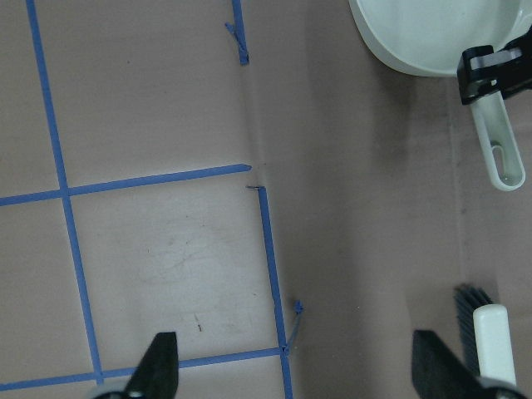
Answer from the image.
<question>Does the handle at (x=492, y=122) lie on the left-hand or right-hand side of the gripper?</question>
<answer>right</answer>
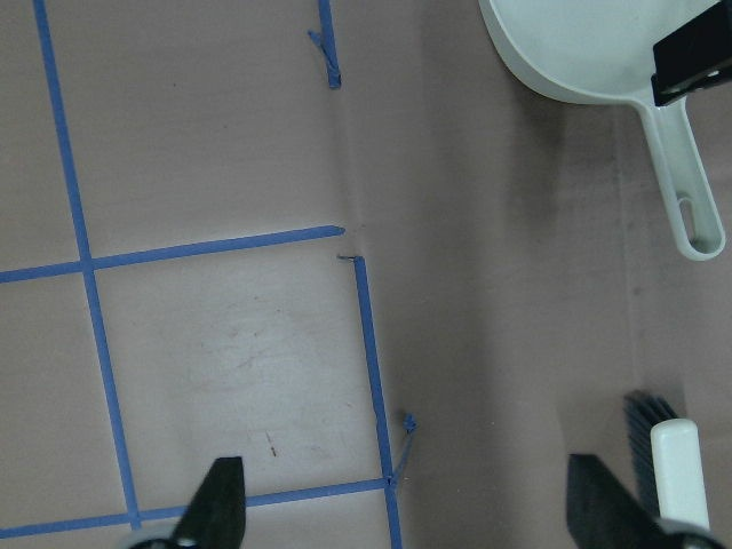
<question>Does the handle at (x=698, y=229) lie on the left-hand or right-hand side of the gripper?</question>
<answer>right</answer>
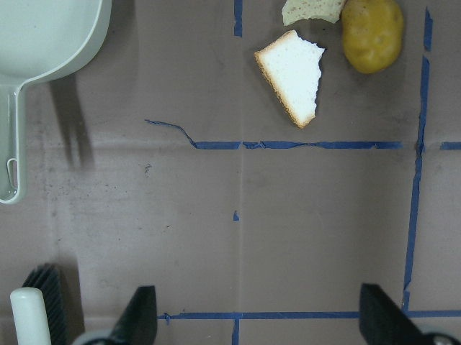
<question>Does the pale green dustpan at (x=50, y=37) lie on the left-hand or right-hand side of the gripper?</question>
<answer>left</answer>
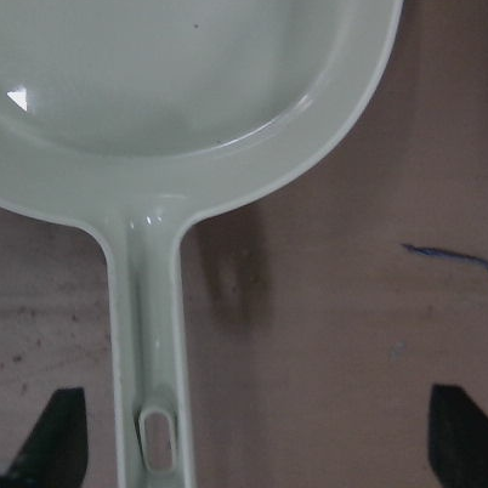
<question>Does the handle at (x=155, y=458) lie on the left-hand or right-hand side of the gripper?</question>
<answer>left</answer>
